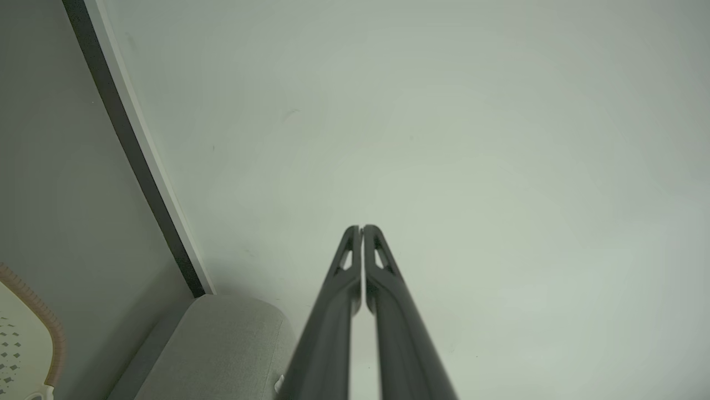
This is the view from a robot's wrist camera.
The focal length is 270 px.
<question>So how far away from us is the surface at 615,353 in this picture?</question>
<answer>100.0 cm.</answer>
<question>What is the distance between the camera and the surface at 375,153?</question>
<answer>57.9 cm.</answer>
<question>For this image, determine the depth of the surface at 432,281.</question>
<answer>79.2 cm.</answer>
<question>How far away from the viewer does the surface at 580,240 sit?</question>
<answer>70.0 cm.</answer>
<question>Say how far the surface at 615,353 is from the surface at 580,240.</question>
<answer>70.9 cm.</answer>
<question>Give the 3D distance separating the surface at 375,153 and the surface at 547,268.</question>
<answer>60.8 cm.</answer>
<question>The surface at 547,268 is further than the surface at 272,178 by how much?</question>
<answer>14.3 cm.</answer>
